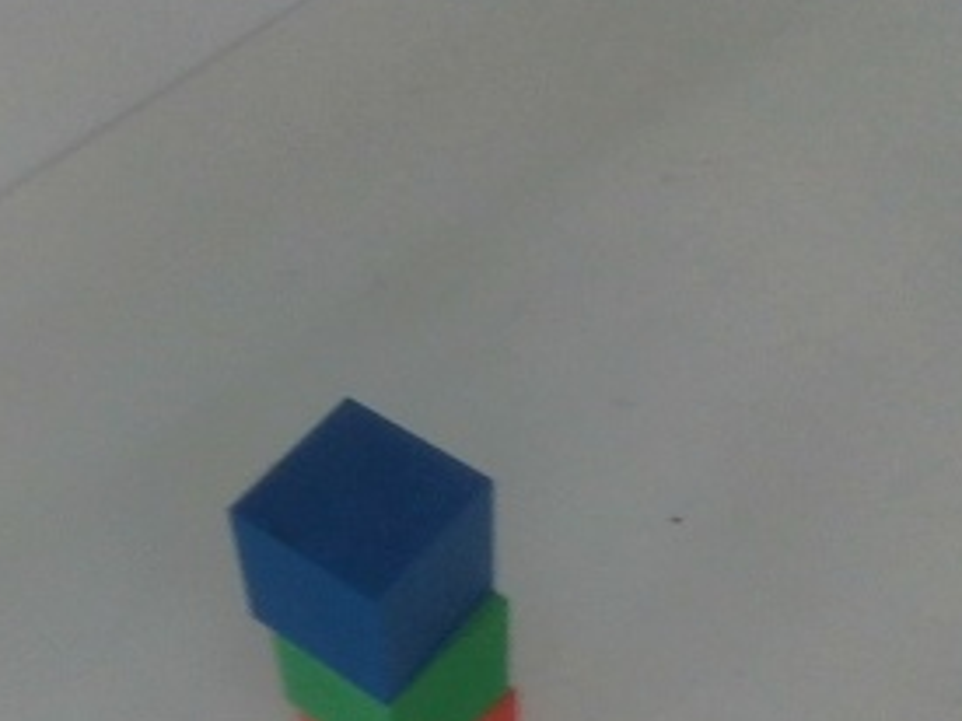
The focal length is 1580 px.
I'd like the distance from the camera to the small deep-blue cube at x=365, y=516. Estimated at 419 mm.
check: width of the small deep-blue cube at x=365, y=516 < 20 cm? yes
